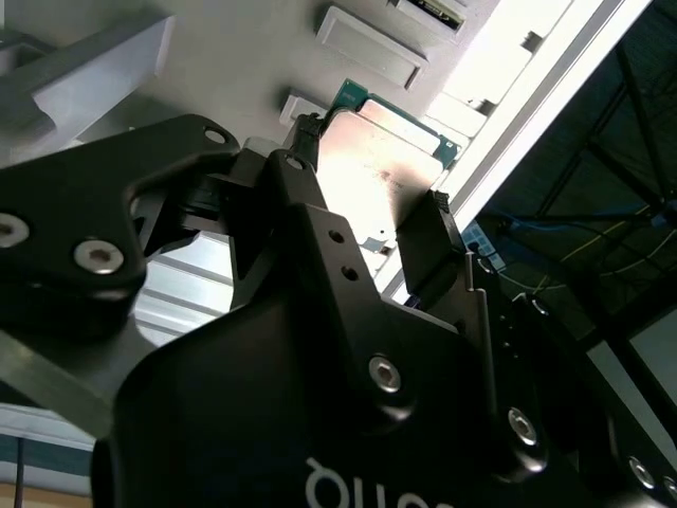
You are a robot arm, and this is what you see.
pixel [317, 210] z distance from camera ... 9.6 cm
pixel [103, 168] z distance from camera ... 7.9 cm
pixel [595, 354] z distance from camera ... 155.1 cm
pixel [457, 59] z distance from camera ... 22.3 cm
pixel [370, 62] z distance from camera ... 21.5 cm
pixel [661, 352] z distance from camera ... 107.4 cm
